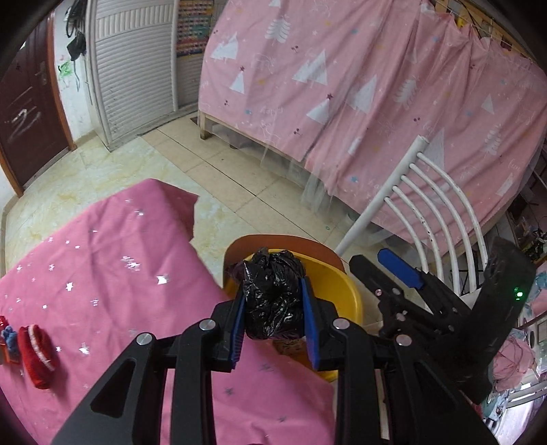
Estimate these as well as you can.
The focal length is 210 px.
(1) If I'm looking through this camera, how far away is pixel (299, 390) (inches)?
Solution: 6 inches
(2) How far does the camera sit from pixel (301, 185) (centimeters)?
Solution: 126 centimeters
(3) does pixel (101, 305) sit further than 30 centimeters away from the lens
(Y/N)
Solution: N
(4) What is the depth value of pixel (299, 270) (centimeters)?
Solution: 12 centimeters
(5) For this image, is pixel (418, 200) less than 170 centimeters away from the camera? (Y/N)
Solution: Y
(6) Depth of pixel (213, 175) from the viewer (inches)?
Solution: 53 inches
